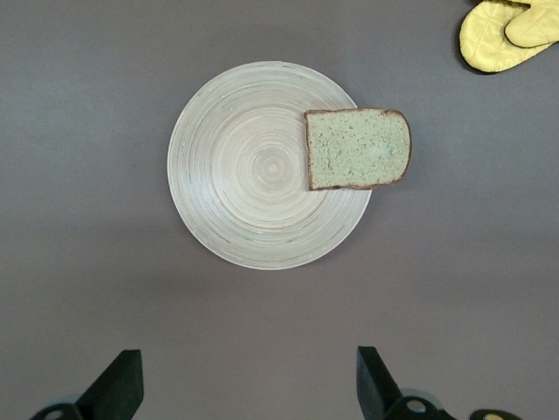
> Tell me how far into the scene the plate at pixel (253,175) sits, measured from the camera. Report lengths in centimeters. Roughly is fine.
56
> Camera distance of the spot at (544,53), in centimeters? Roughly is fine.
53
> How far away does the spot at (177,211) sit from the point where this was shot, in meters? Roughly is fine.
0.58
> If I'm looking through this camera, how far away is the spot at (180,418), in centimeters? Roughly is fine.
62
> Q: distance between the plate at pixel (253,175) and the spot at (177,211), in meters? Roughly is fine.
0.14
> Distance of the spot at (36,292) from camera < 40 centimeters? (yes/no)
no
